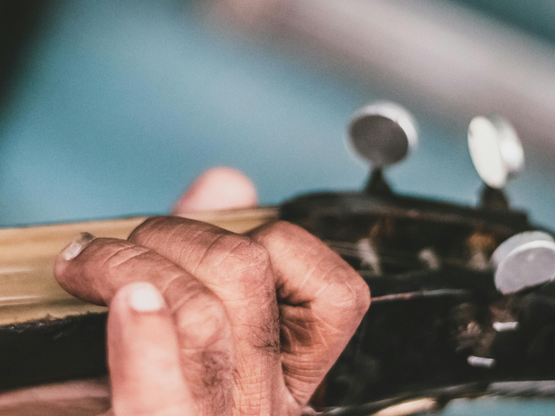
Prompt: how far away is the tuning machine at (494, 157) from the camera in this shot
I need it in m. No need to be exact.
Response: 0.15

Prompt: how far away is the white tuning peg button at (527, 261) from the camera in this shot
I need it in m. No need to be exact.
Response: 0.12

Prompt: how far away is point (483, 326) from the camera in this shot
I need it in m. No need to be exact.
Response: 0.14

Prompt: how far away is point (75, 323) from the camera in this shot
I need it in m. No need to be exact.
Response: 0.10

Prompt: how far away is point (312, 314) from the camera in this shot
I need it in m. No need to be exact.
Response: 0.11

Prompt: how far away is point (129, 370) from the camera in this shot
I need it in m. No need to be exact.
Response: 0.08

